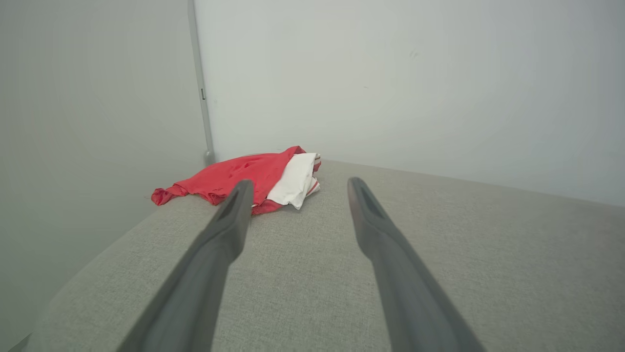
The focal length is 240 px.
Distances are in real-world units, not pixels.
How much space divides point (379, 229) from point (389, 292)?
18mm

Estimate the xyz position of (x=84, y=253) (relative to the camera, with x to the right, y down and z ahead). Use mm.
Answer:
(-524, 197, 525)

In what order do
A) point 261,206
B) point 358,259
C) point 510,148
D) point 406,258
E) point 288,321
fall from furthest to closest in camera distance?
point 510,148
point 261,206
point 358,259
point 288,321
point 406,258

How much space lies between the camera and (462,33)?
56.9cm

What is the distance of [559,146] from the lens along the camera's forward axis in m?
0.595

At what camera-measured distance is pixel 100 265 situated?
290mm

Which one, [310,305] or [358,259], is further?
[358,259]

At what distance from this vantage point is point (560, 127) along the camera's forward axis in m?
0.580

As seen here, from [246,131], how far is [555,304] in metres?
0.835

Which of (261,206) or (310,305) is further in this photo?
(261,206)

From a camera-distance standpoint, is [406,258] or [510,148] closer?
[406,258]

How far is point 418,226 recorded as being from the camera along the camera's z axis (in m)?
0.344

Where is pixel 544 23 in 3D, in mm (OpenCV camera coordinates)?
(540, -336, 514)

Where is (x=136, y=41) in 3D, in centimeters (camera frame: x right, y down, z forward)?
(-43.1, -31.4, 56.8)

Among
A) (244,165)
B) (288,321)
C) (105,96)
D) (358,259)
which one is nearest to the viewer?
(288,321)

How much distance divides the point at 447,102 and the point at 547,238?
0.416 meters

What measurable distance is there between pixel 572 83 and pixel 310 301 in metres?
0.780

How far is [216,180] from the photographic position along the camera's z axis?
17.16 inches

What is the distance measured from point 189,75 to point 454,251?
0.830m

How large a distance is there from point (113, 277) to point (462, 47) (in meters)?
0.809

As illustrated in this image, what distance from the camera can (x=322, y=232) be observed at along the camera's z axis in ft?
1.066

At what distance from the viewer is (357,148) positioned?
0.756 m

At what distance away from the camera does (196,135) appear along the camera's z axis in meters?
0.826
